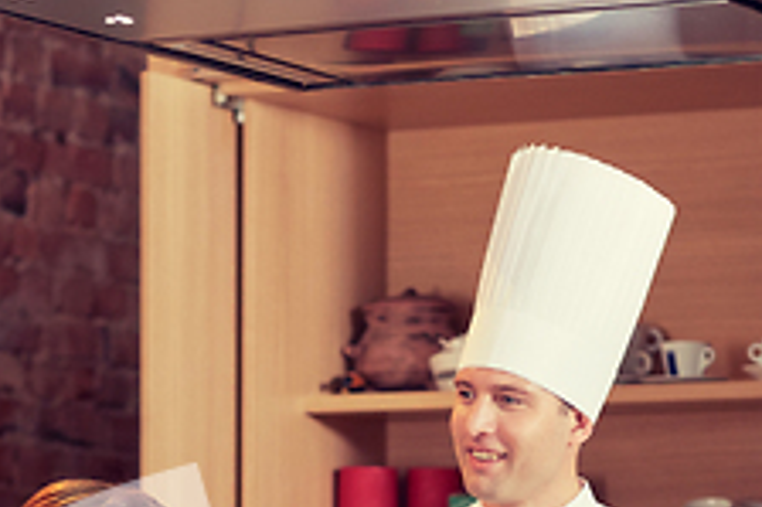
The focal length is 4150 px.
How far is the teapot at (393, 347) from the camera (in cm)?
753.6
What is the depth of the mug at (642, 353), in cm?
733.8
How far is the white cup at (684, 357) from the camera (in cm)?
725.1
